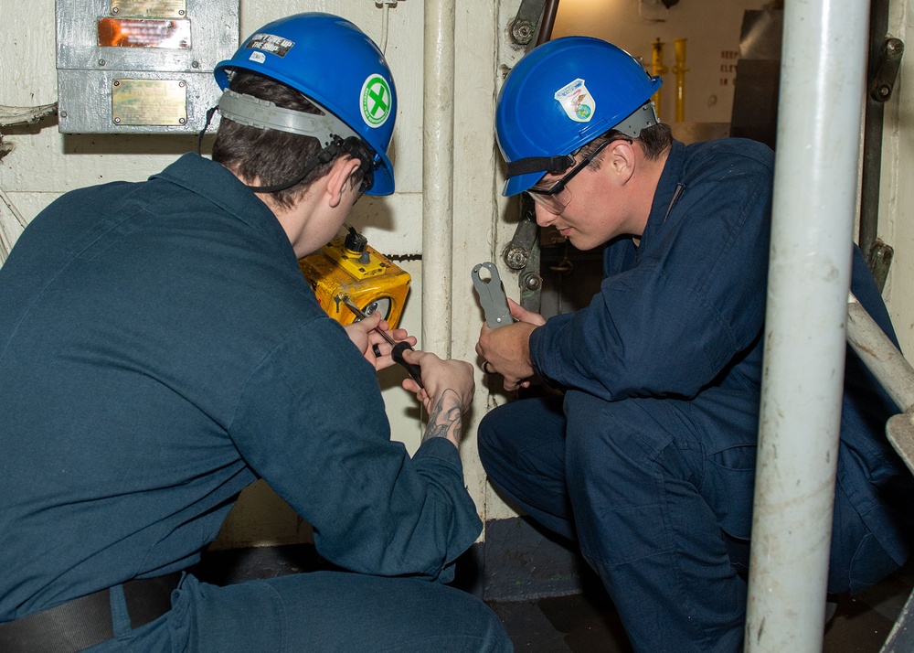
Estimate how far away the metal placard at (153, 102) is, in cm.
189.7
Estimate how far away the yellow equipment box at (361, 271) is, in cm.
190.5
